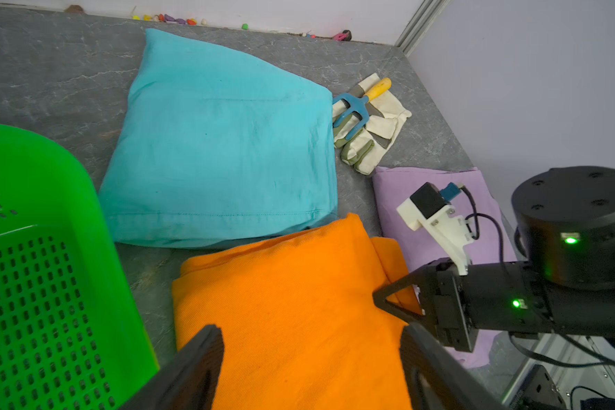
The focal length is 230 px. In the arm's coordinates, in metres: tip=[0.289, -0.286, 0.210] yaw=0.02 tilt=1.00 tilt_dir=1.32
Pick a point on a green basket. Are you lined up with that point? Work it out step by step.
Green basket: pixel (64, 356)
Where the gripper would land, going straight down: (244, 334)
Offset right in the image ≈ -0.145 m
Offset up in the image ≈ -0.016 m
Image right, in the arm's axes = (cos(yaw), sin(yaw)) = (cos(0.02), sin(0.02)) = (1.000, 0.020)
Image up, in the arm's axes = (-sin(yaw), cos(yaw)) = (-0.020, 1.000)
Move = offset right × image right + offset up × image up = -0.145 × (1.000, 0.020) + (-0.016) × (-0.020, 1.000) = (-0.145, -0.019) m
New position = tip + move = (0.289, -0.286) + (-0.145, -0.019) = (0.144, -0.305) m
Distance to move = √((-0.145)² + (-0.019)²) = 0.146 m
Lined up (within 0.02 m)? 0.146 ≥ 0.02, so no
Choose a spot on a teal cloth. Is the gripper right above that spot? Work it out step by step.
Teal cloth: pixel (221, 174)
Where the gripper would land, going straight down: (244, 334)
Offset right in the image ≈ -0.048 m
Offset up in the image ≈ 0.161 m
Image right, in the arm's axes = (cos(yaw), sin(yaw)) = (cos(0.02), sin(0.02)) = (1.000, 0.020)
Image up, in the arm's axes = (-sin(yaw), cos(yaw)) = (-0.020, 1.000)
Move = offset right × image right + offset up × image up = -0.048 × (1.000, 0.020) + 0.161 × (-0.020, 1.000) = (-0.051, 0.160) m
New position = tip + move = (0.289, -0.286) + (-0.051, 0.160) = (0.238, -0.126) m
Distance to move = √((-0.051)² + 0.160²) = 0.168 m
Lined up (within 0.02 m)? 0.168 ≥ 0.02, so no
